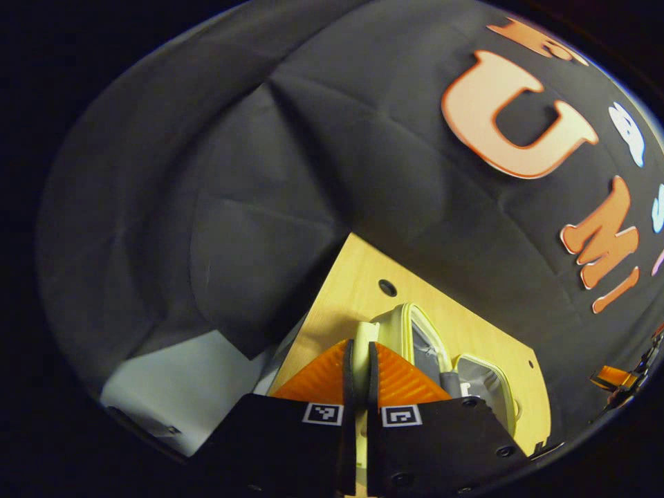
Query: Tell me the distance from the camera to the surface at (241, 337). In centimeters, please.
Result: 84.7
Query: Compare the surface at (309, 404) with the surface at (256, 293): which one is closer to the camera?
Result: surface at (309, 404)
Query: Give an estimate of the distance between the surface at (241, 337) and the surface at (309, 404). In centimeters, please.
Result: 95.1
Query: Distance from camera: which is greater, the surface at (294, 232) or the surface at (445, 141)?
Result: surface at (294, 232)
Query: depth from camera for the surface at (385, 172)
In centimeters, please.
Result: 46.0
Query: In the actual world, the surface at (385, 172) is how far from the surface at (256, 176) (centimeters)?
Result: 31.0
